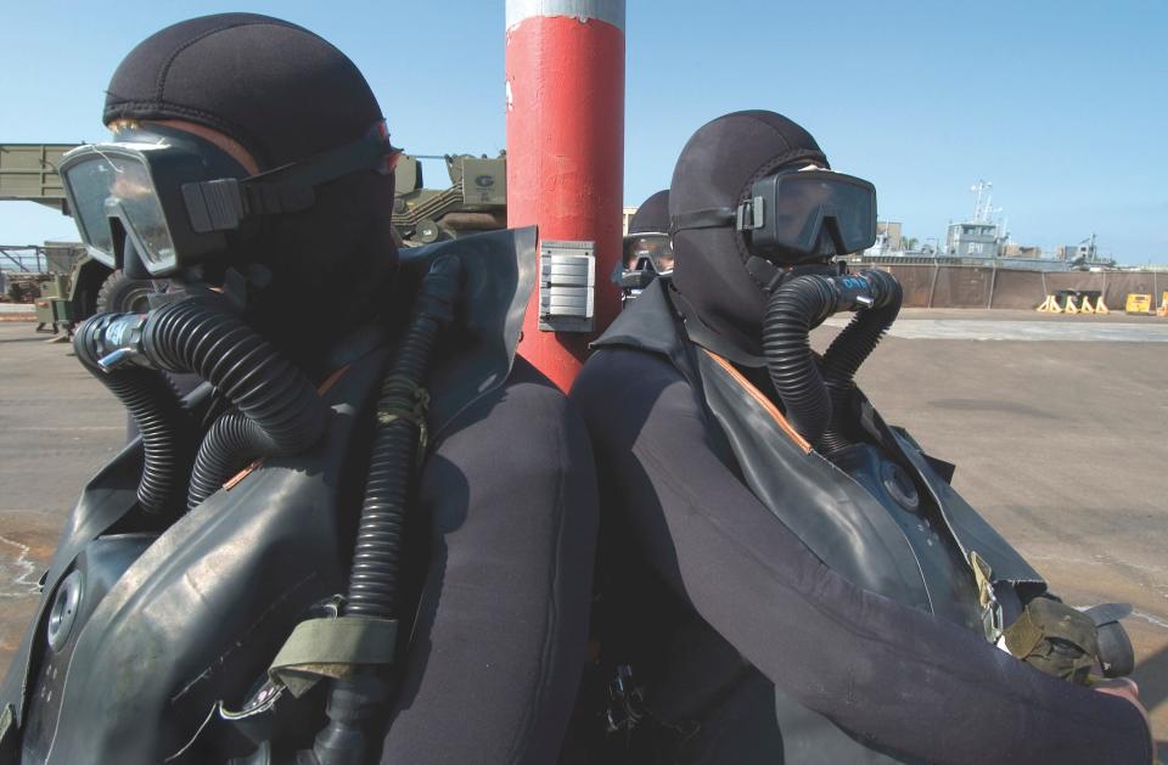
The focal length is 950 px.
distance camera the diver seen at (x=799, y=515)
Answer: It's 93.1 centimeters away.
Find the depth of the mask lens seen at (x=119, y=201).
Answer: 72.1 centimeters, roughly.
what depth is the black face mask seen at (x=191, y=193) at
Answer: I'd estimate 70.0 centimeters.
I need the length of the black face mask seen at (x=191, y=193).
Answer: Around 24.5 centimeters long.
